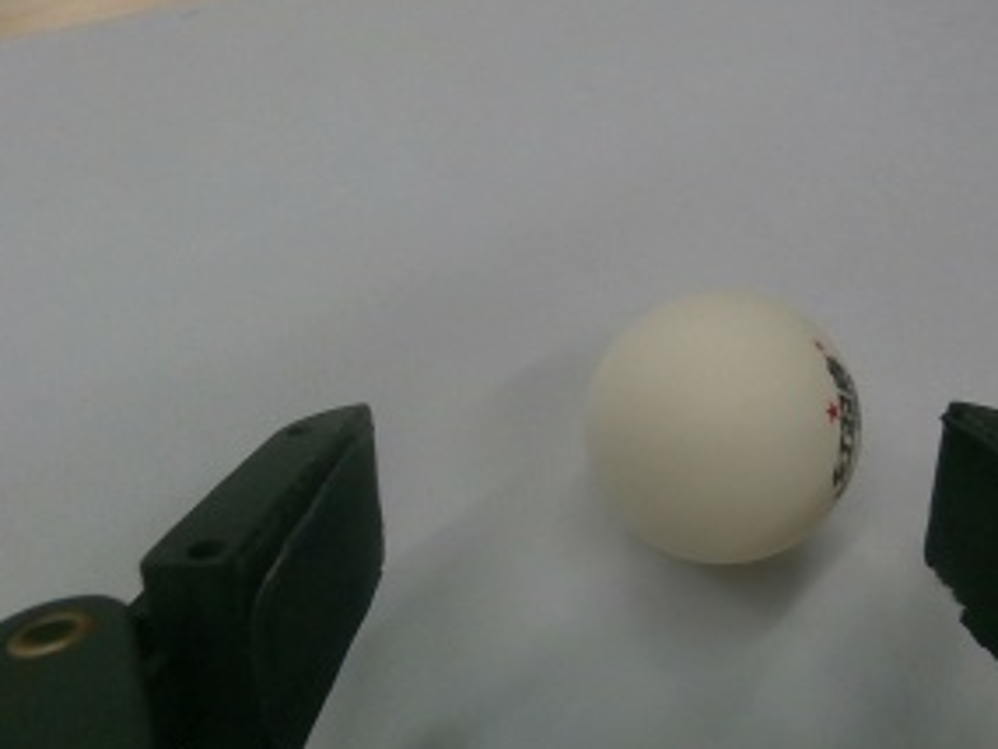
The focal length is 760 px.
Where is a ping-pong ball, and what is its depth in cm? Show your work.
Position in the image: (723, 407)
Opposite edges: (586, 428), (859, 428)
Span in pixels = 859 - 586 = 273 px
True span ≈ 3.7 cm
Distance from the camera = focal length * true span / span in pixels = 760 * 3.7 / 273 = 10.3 cm
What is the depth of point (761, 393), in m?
0.10
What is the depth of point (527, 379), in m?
0.14
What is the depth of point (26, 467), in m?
0.12
